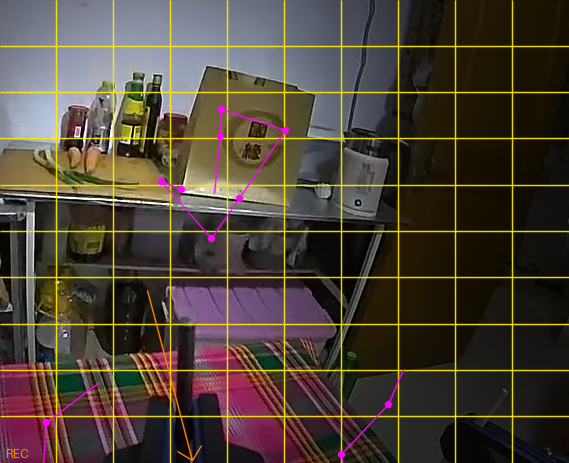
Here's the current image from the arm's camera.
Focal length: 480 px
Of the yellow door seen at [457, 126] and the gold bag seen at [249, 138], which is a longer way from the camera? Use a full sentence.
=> Comparing how far the yellow door seen at [457, 126] and the gold bag seen at [249, 138] are from the camera, the farther is the yellow door.
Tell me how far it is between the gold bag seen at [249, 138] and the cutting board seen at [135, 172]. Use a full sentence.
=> The direct distance between the gold bag seen at [249, 138] and the cutting board seen at [135, 172] works out to 0.33 m.
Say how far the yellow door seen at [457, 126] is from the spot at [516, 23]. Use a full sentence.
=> Measured in 3D, the distance from the yellow door seen at [457, 126] to the spot at [516, 23] is 0.49 m.
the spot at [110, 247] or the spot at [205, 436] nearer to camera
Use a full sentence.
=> In the depth comparison of the spot at [110, 247] and the spot at [205, 436], the closer one is the spot at [205, 436].
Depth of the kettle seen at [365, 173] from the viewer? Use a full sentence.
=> Looking through the camera, the kettle seen at [365, 173] is about 1.33 m away.
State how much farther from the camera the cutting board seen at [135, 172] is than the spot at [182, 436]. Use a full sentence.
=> Relative to the camera, the cutting board seen at [135, 172] is deeper than the spot at [182, 436] by 1.11 m.
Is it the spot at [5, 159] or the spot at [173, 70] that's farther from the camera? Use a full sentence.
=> In this photo, of the spot at [5, 159] and the spot at [173, 70], the more distant one is the spot at [173, 70].
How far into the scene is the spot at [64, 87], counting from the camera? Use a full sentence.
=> The camera sees the spot at [64, 87] at a depth of 1.29 m.
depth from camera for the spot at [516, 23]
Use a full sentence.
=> The distance from the camera to the spot at [516, 23] is 1.47 m.
